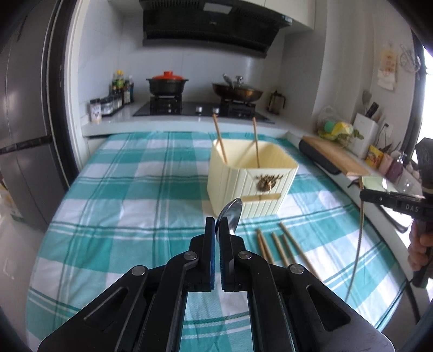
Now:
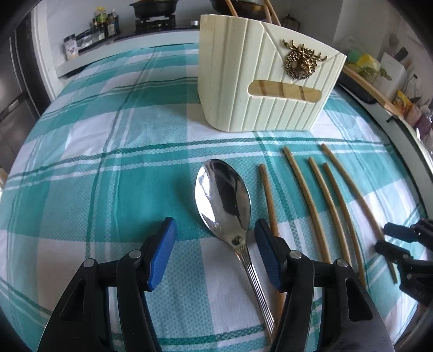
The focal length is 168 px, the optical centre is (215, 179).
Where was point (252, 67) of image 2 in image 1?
[239, 191]
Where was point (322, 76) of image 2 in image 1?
[280, 186]
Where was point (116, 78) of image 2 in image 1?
[144, 164]
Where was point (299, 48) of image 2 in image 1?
[265, 177]
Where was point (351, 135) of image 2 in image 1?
[310, 209]
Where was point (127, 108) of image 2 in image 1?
[163, 199]
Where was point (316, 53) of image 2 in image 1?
[275, 176]
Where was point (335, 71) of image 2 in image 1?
[289, 180]
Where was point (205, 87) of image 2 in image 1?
[214, 194]
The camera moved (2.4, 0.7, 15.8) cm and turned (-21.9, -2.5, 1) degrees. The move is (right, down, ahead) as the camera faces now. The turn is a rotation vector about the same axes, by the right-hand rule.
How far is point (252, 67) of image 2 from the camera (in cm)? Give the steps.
In image 1: (239, 191)
Lens distortion: too large to triangulate
Depth by eye ≈ 11.8 cm
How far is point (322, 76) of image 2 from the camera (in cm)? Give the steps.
In image 1: (280, 186)
Lens distortion: too large to triangulate
Depth by eye ≈ 12.8 cm
